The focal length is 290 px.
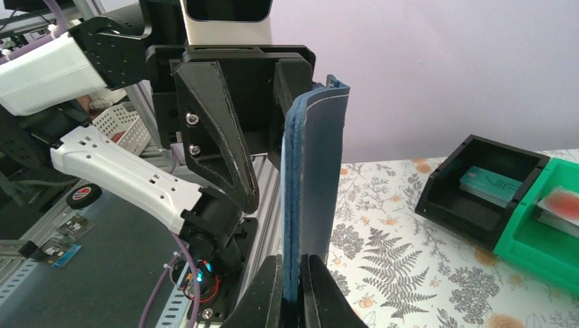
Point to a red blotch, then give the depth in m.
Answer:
(564, 205), 0.428 m

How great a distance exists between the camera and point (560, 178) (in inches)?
17.62

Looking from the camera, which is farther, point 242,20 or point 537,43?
point 537,43

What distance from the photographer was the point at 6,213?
1.73 meters

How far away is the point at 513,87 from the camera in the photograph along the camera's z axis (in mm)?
546

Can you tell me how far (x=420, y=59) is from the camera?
21.24 inches

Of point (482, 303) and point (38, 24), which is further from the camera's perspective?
point (38, 24)

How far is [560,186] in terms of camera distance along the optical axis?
452 millimetres

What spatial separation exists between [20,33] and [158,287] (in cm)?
60.2

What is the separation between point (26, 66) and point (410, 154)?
669 mm

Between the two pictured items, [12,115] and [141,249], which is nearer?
[12,115]

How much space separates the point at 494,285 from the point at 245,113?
0.43 metres

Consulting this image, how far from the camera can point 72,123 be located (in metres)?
0.40

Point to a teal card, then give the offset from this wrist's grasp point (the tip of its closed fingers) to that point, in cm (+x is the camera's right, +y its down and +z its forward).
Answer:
(489,183), offset (34.5, -0.5, 41.2)

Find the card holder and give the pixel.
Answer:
[311, 191]

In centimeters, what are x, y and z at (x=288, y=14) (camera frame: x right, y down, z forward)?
(-0.4, -27.4, 52.4)

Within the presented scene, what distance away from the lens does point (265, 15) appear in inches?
6.48

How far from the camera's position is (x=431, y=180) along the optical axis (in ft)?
1.54

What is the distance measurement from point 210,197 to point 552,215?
50.4 centimetres

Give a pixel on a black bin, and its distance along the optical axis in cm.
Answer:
(436,198), 50.3 cm

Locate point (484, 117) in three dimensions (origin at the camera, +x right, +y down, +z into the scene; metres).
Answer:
(0.395, -0.101, 0.592)
